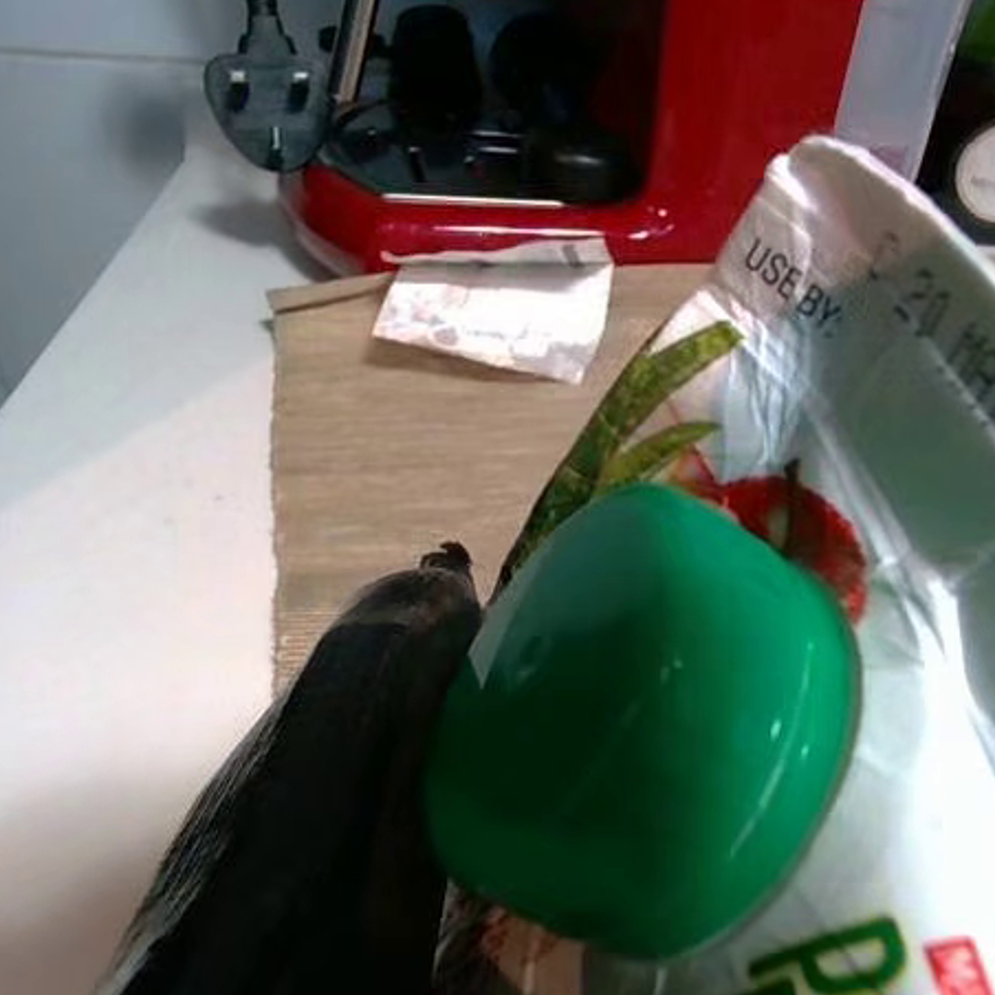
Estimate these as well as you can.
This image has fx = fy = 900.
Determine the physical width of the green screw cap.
0.029 m.
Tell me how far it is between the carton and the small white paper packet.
0.248 m.
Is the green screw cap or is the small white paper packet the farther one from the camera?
The small white paper packet.
